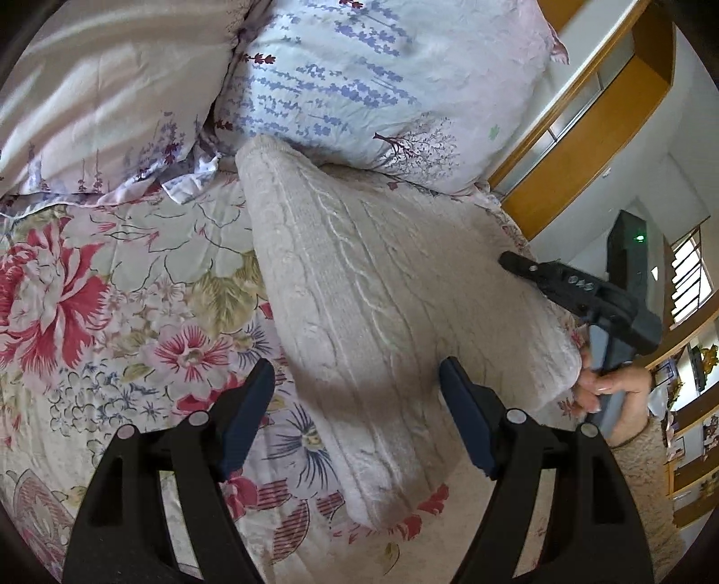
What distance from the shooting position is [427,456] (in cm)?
10.5

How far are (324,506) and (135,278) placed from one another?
171 mm

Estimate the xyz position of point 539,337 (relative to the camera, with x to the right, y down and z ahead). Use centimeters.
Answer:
(14.8, 3.5, 18.6)

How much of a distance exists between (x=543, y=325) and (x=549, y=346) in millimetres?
20

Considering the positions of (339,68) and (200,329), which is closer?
(200,329)

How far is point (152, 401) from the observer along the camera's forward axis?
0.104 meters

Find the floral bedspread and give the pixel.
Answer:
[112, 292]

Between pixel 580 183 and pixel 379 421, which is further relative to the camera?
pixel 580 183

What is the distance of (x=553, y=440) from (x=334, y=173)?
0.294 metres

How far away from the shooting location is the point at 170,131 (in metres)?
0.140

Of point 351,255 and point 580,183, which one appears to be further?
point 580,183

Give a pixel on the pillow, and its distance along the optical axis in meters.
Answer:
(382, 81), 0.193 meters

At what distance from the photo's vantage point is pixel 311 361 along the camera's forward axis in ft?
0.377

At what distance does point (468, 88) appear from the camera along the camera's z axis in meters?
0.215

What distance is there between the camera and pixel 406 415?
10.9 cm

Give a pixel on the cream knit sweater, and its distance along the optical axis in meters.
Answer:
[382, 287], 0.133 meters

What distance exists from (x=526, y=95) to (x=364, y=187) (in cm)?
26.8

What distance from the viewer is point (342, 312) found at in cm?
12.0

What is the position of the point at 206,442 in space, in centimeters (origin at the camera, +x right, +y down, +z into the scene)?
(-4.5, 4.4, 6.3)

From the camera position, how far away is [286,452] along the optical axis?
0.125 metres
